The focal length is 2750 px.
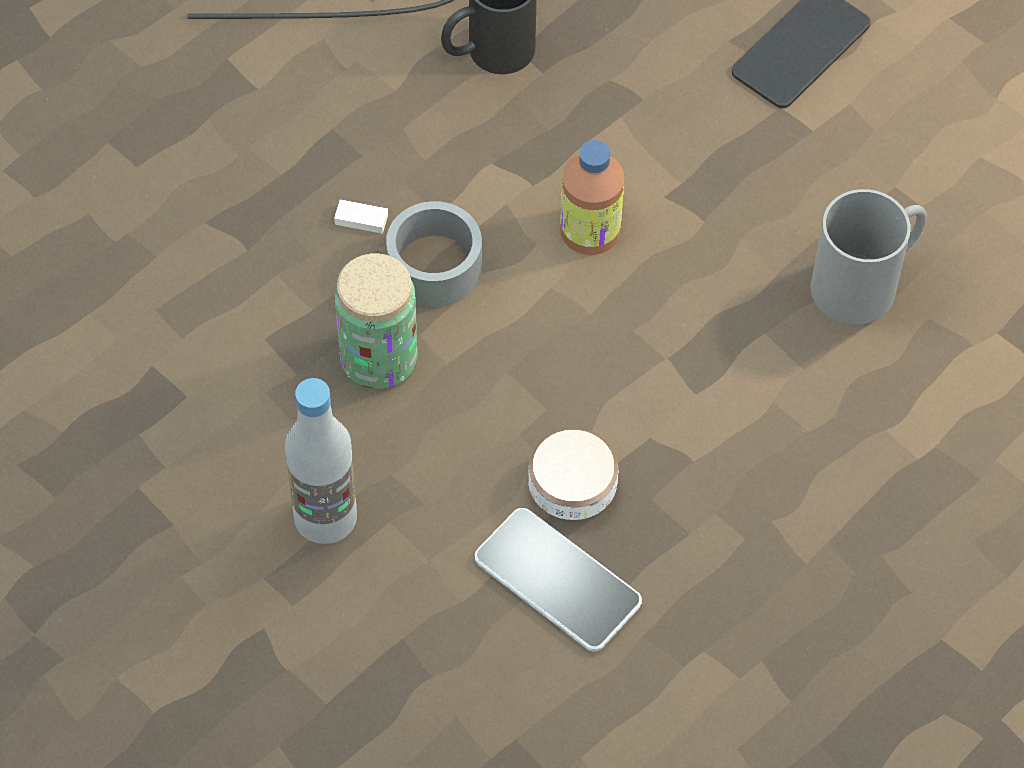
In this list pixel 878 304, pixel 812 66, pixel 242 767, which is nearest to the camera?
pixel 242 767

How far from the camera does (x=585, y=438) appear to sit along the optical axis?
2609 millimetres

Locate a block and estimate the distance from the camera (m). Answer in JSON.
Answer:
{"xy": [361, 216], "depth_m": 2.764}

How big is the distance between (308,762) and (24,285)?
59.1 centimetres

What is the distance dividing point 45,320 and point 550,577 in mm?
573

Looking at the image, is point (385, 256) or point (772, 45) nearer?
point (385, 256)

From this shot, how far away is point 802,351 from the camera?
106.37 inches

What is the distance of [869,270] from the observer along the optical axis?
2.63 metres

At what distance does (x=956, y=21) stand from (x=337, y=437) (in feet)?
2.91

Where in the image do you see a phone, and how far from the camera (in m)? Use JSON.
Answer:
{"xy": [800, 49], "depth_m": 2.880}

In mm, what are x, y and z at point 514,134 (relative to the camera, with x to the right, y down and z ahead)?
(3, -257, 2831)

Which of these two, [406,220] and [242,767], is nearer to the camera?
[242,767]

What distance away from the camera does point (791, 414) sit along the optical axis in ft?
8.74

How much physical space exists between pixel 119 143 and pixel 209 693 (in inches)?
24.71

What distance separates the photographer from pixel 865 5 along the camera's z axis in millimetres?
2921

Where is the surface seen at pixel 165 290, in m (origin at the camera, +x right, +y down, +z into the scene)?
(-0.345, -0.093, 2.731)

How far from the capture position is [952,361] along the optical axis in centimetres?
269.8

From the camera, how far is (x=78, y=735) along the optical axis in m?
2.49

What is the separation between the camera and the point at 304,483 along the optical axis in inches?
98.10
